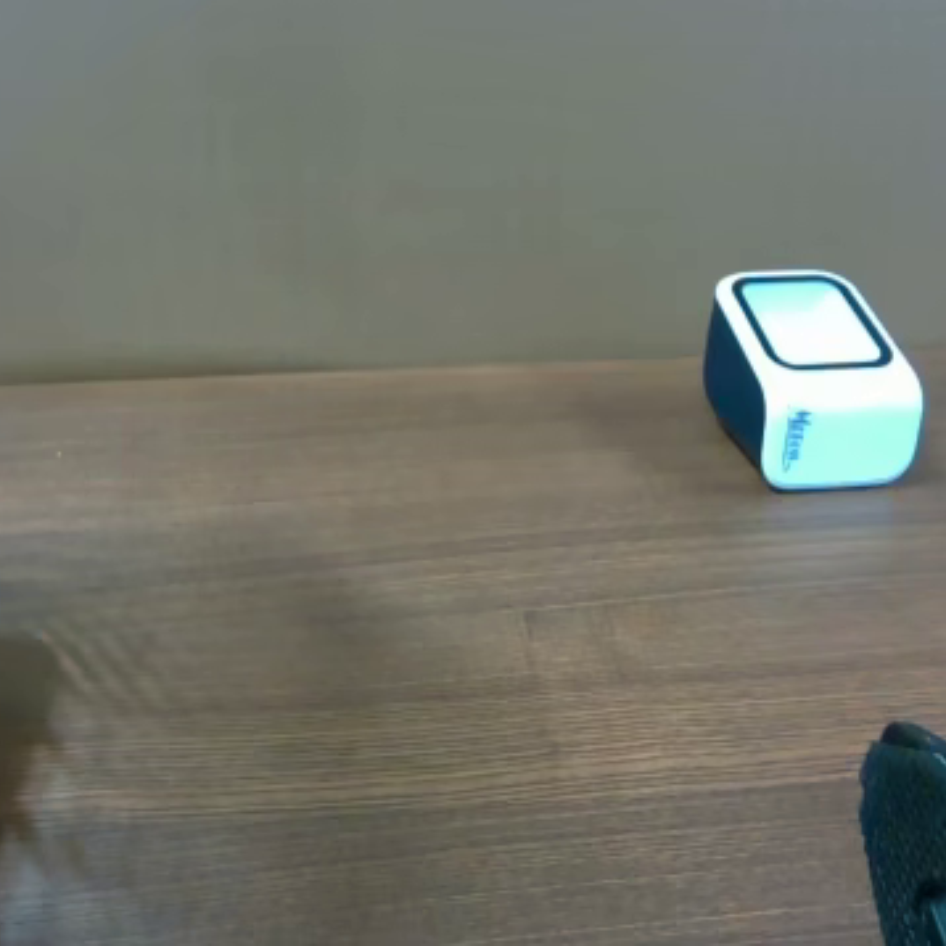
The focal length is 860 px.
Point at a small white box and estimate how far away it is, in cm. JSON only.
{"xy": [812, 389], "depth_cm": 45.0}
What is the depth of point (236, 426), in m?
0.550
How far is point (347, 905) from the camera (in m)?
0.265
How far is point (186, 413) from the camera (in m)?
0.570
